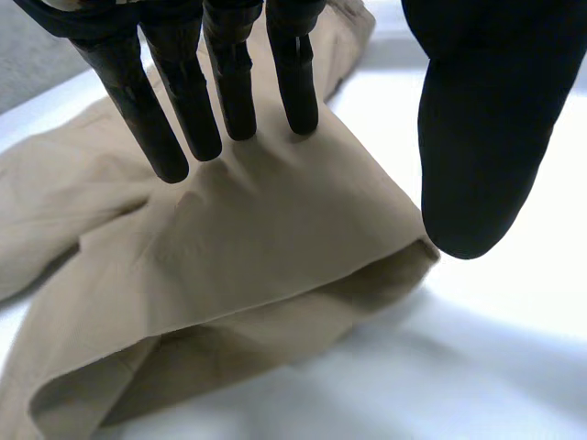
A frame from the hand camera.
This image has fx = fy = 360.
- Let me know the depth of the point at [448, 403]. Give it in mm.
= 164
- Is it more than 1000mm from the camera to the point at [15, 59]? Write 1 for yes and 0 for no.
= 0
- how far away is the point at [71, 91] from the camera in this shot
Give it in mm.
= 634
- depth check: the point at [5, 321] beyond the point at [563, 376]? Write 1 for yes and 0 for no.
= 1
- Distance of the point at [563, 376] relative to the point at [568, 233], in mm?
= 87
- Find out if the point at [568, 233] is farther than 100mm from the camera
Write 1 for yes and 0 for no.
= 1
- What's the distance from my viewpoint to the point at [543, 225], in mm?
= 214
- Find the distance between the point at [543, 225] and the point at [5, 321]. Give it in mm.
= 352
